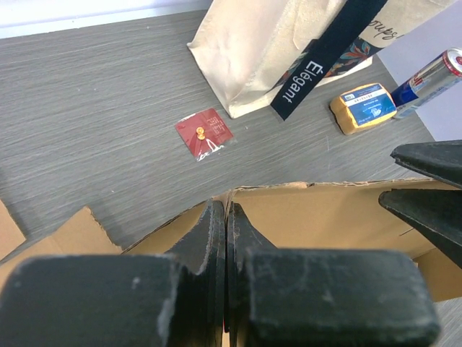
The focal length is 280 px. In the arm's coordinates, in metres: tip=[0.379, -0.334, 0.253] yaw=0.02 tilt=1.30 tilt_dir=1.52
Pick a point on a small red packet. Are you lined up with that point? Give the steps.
Small red packet: pixel (203, 130)
Where the gripper would land, going straight down: (179, 261)
Offset right in the image: about 0.020 m
Offset up in the image: about 0.186 m
Image right, in the arm's axes = (cos(yaw), sin(yaw)) = (cos(0.02), sin(0.02)) = (1.000, 0.020)
Image up, in the arm's axes = (-sin(yaw), cos(yaw)) = (-0.020, 1.000)
Move = offset right * image right + offset up * image up = 0.020 * (1.000, 0.020) + 0.186 * (-0.020, 1.000) = (0.016, 0.186) m
Goal = tip + move = (0.379, -0.334) + (0.016, 0.186) = (0.395, -0.148) m
Distance to move = sqrt(0.016^2 + 0.186^2) = 0.187 m
Lined up (within 0.02 m)? 0.187 >= 0.02, so no
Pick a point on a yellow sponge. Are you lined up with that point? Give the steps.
Yellow sponge: pixel (363, 108)
Where the gripper would land, going straight down: (179, 261)
Offset right in the image: about 0.287 m
Offset up in the image: about 0.255 m
Image right, in the arm's axes = (cos(yaw), sin(yaw)) = (cos(0.02), sin(0.02)) = (1.000, 0.020)
Image up, in the arm's axes = (-sin(yaw), cos(yaw)) = (-0.020, 1.000)
Move = offset right * image right + offset up * image up = 0.287 * (1.000, 0.020) + 0.255 * (-0.020, 1.000) = (0.282, 0.261) m
Goal = tip + move = (0.379, -0.334) + (0.282, 0.261) = (0.661, -0.073) m
Distance to move = sqrt(0.282^2 + 0.261^2) = 0.384 m
Lined up (within 0.02 m)? 0.384 >= 0.02, so no
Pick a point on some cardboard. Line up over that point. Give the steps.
Cardboard: pixel (11, 238)
Where the gripper would land, going straight down: (179, 261)
Offset right in the image: about -0.179 m
Offset up in the image: about 0.016 m
Image right, in the arm's axes = (cos(yaw), sin(yaw)) = (cos(0.02), sin(0.02)) = (1.000, 0.020)
Image up, in the arm's axes = (-sin(yaw), cos(yaw)) = (-0.020, 1.000)
Move = offset right * image right + offset up * image up = -0.179 * (1.000, 0.020) + 0.016 * (-0.020, 1.000) = (-0.179, 0.012) m
Goal = tip + move = (0.379, -0.334) + (-0.179, 0.012) = (0.200, -0.322) m
Distance to move = sqrt((-0.179)^2 + 0.012^2) = 0.179 m
Lined up before the move (within 0.02 m)? 0.179 >= 0.02, so no
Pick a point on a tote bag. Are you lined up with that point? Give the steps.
Tote bag: pixel (249, 45)
Where the gripper would land, going straight down: (179, 261)
Offset right in the image: about 0.061 m
Offset up in the image: about 0.266 m
Image right, in the arm's axes = (cos(yaw), sin(yaw)) = (cos(0.02), sin(0.02)) = (1.000, 0.020)
Image up, in the arm's axes = (-sin(yaw), cos(yaw)) = (-0.020, 1.000)
Move = offset right * image right + offset up * image up = 0.061 * (1.000, 0.020) + 0.266 * (-0.020, 1.000) = (0.056, 0.267) m
Goal = tip + move = (0.379, -0.334) + (0.056, 0.267) = (0.435, -0.067) m
Distance to move = sqrt(0.056^2 + 0.267^2) = 0.273 m
Lined up (within 0.02 m)? 0.273 >= 0.02, so no
